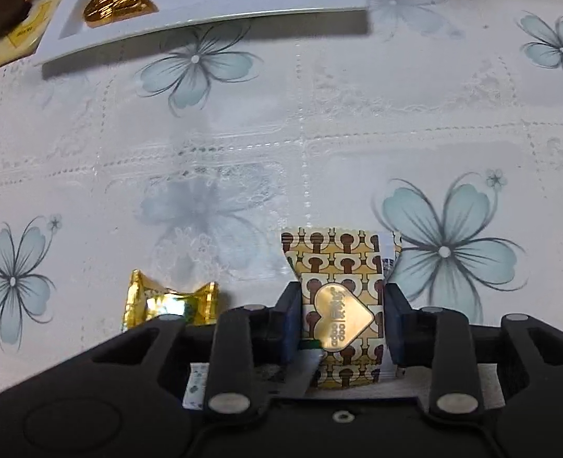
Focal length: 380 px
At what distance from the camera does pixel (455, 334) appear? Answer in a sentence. The camera is 79 mm from pixel (455, 334).
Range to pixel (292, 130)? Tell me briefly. 203 mm.
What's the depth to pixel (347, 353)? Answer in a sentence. The camera is 130 mm from pixel (347, 353).
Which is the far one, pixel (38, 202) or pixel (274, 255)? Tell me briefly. Farther: pixel (38, 202)
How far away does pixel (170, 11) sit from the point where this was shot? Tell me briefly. 221 mm, roughly.
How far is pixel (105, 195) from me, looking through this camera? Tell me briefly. Looks like 207 mm.
